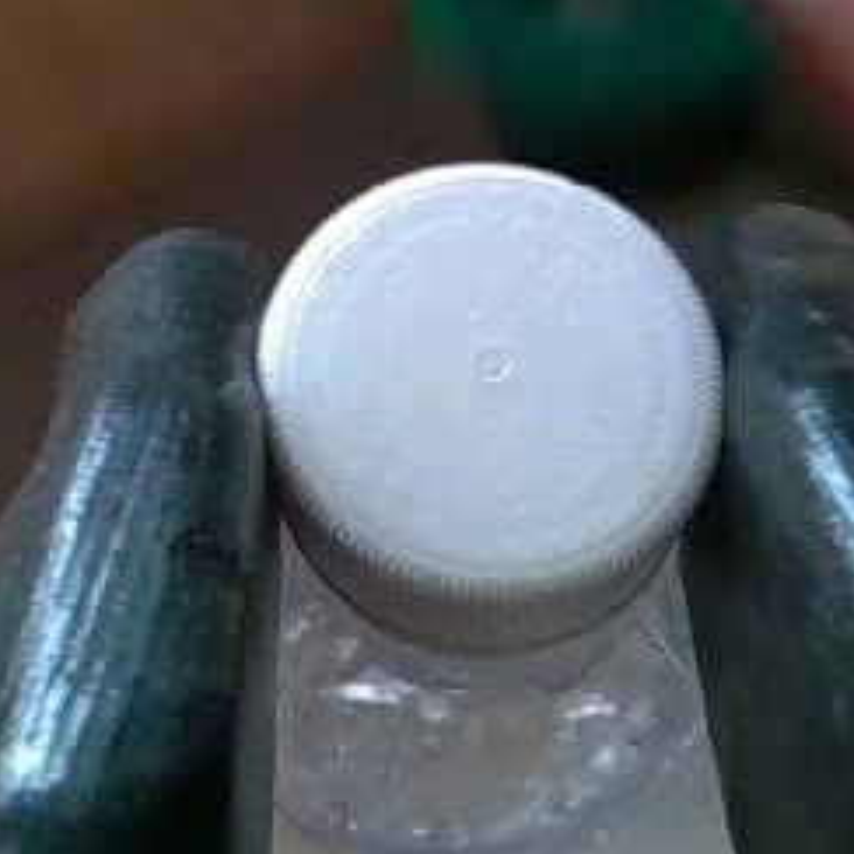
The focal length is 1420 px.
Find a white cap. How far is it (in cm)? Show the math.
Location: (484, 348)
Opposite edges: (490, 166), (490, 649)
Size in the image = 649 - 166 = 483 px
True size: about 2.9 cm
Depth = focal length * true size / size in the image = 1420 * 2.9 / 483 = 8.5 cm
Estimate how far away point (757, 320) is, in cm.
8.4
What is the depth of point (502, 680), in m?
0.094
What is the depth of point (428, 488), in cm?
8.0
